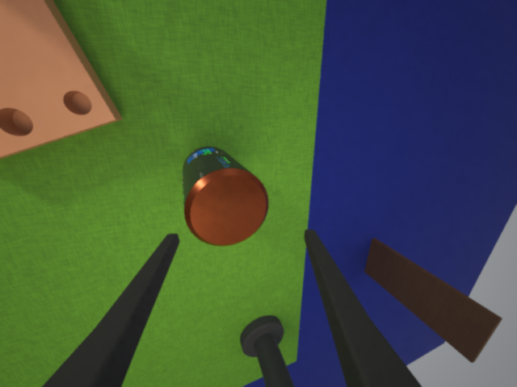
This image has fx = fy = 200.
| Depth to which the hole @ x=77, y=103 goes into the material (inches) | 0.6 in |
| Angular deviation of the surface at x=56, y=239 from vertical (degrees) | 90° |
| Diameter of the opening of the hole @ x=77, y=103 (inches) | 0.8 in |
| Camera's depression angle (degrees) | 61° |
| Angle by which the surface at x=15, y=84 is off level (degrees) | 0° |
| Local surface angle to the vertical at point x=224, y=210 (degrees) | 90° |
